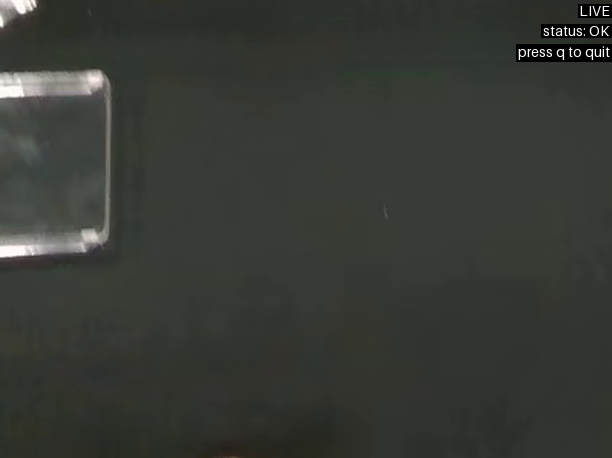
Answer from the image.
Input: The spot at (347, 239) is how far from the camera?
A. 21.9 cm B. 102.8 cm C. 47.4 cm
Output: C. 47.4 cm
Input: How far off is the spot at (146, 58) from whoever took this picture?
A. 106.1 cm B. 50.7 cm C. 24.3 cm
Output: B. 50.7 cm
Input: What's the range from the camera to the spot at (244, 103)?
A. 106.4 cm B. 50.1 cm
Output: B. 50.1 cm
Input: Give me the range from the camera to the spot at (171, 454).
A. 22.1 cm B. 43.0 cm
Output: B. 43.0 cm
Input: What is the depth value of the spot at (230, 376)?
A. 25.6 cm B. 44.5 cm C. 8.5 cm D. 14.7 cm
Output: B. 44.5 cm
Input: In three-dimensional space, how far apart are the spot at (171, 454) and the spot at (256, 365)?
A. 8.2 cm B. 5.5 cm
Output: B. 5.5 cm
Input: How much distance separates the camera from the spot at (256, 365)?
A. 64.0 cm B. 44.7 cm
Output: B. 44.7 cm
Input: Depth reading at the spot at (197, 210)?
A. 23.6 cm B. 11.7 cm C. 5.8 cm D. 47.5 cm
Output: D. 47.5 cm
